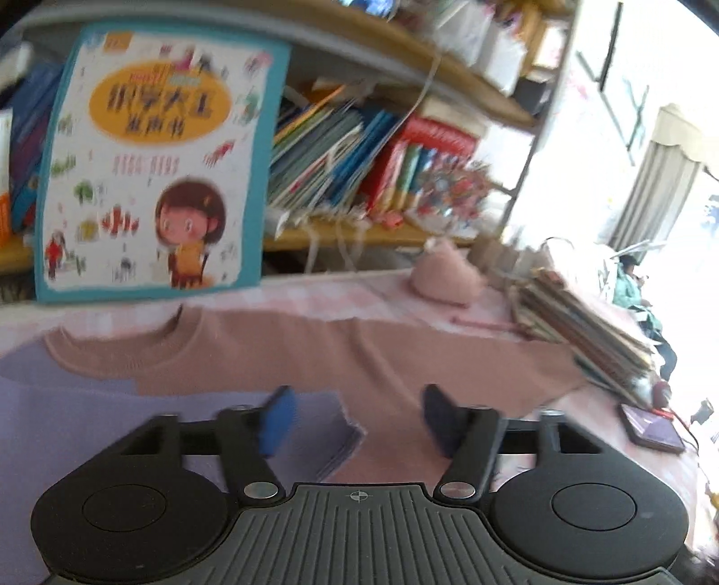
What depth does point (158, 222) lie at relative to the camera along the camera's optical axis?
26.4cm

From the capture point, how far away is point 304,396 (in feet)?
0.722

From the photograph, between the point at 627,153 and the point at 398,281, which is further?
the point at 627,153

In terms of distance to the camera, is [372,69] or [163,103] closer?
[163,103]

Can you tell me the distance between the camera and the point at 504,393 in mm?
314

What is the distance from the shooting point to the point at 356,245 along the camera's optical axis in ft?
1.477

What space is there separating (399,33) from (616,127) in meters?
2.058

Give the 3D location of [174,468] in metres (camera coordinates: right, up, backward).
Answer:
(-0.041, -0.035, -0.060)

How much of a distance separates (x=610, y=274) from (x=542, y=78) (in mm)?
2148

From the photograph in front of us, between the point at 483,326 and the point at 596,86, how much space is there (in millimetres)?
1585

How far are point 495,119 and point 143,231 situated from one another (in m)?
0.663

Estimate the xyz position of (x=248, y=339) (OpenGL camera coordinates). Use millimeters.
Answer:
(-89, -23, -257)

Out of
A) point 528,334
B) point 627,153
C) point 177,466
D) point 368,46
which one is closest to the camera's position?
point 177,466

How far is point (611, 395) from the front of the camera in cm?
38.0

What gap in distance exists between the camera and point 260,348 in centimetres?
25.7

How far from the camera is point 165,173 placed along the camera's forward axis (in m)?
0.255

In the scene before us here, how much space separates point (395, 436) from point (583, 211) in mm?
2181

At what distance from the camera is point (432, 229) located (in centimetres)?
59.4

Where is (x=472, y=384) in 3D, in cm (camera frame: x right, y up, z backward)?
(10.9, -7.3, -31.1)

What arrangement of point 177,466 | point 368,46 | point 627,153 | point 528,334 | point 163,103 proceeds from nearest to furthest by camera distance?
point 177,466 < point 163,103 < point 368,46 < point 528,334 < point 627,153

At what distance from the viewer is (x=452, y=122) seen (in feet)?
1.679

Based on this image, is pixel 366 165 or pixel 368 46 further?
pixel 366 165

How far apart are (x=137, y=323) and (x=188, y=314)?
0.188 ft
